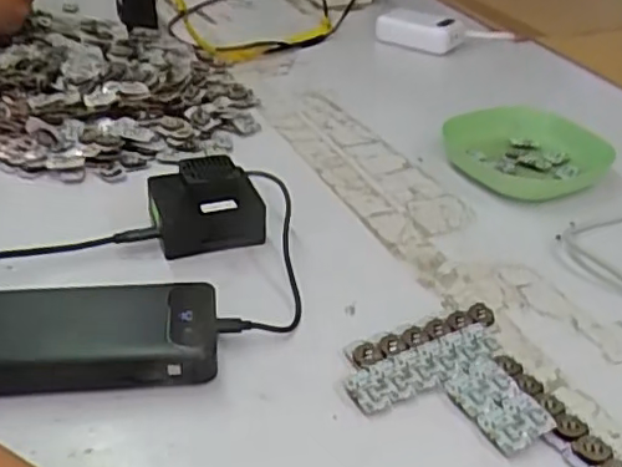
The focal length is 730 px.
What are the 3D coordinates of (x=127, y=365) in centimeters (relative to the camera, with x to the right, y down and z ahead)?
(-10.4, 7.5, 42.2)

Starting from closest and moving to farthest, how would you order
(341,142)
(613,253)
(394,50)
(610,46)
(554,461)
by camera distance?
(554,461)
(613,253)
(341,142)
(394,50)
(610,46)

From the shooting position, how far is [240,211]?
0.544 meters

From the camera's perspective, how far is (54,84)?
0.733m

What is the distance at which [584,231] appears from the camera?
1.981 ft

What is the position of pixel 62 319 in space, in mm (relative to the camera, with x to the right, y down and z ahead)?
(-148, 51, 444)

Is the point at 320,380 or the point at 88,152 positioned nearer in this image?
the point at 320,380

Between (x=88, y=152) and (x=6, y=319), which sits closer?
(x=6, y=319)

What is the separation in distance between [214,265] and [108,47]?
1.325 feet

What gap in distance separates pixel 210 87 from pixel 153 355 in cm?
41.8

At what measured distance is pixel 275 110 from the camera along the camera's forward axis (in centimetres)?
78.6

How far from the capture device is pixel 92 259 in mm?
530

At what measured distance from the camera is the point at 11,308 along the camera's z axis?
0.450 metres

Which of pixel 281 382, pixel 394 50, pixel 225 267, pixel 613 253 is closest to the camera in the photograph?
pixel 281 382

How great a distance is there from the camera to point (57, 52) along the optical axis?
0.774m

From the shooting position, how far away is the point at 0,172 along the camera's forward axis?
0.632 metres

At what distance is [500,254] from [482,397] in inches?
6.53

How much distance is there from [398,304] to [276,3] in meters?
0.773

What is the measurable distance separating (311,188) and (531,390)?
0.915ft

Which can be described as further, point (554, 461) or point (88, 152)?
point (88, 152)

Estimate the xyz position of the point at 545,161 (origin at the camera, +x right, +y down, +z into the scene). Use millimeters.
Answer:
(228, -70, 702)

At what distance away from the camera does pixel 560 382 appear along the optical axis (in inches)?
17.71

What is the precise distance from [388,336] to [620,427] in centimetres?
14.7
